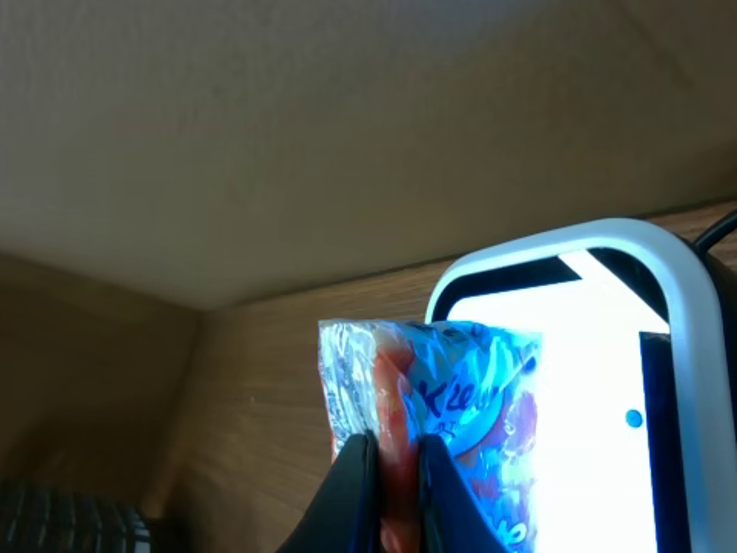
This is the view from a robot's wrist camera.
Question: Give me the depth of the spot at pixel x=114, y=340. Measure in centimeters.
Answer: Its depth is about 79.4 cm.

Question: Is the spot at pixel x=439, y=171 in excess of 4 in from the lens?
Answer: yep

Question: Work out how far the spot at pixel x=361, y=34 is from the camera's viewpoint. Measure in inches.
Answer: Maybe 6.0 in.

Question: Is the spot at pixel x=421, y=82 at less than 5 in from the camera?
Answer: nope

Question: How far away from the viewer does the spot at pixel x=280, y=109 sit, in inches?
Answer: Roughly 8.1 in.

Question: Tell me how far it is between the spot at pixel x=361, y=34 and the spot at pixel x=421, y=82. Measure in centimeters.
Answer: I get 2.5 cm.

